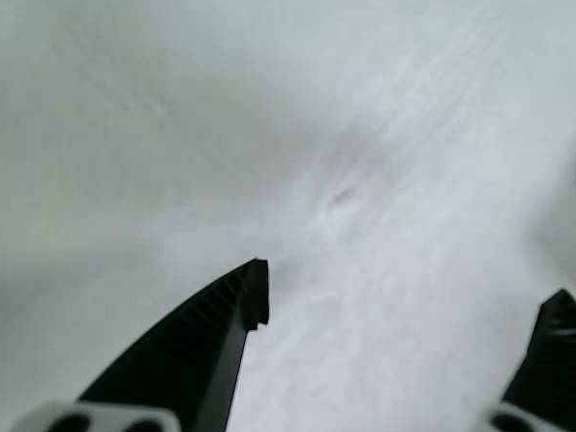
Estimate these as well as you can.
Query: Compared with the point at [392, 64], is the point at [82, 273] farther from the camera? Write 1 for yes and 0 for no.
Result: 0
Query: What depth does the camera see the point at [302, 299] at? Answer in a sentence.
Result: That's 16.3 centimetres.
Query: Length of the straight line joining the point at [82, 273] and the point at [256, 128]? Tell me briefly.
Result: Approximately 8.0 centimetres.
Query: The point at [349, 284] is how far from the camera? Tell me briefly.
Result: About 16.7 centimetres.
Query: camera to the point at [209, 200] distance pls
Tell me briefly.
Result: Estimated at 16.1 centimetres.
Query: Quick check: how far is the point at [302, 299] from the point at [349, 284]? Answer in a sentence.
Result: It comes to 1.9 centimetres.
